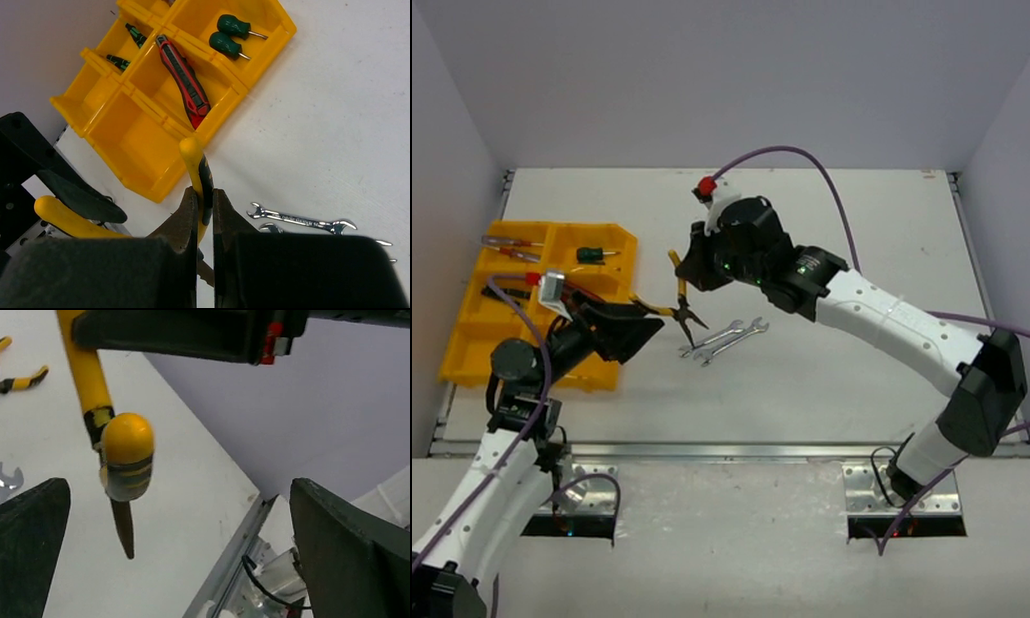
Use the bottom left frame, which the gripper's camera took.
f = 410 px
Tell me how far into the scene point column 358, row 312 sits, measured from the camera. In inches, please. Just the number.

8.2

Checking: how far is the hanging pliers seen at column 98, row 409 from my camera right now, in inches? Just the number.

7.2

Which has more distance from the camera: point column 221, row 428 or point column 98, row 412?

point column 221, row 428

